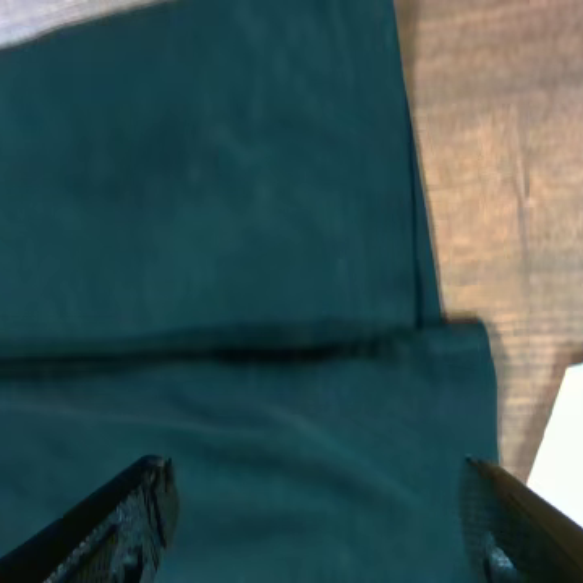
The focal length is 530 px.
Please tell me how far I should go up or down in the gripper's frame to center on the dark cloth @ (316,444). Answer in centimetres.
down by 7.3 cm
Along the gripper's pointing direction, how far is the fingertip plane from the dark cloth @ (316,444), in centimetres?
9.4 cm
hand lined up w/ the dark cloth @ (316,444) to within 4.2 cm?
no
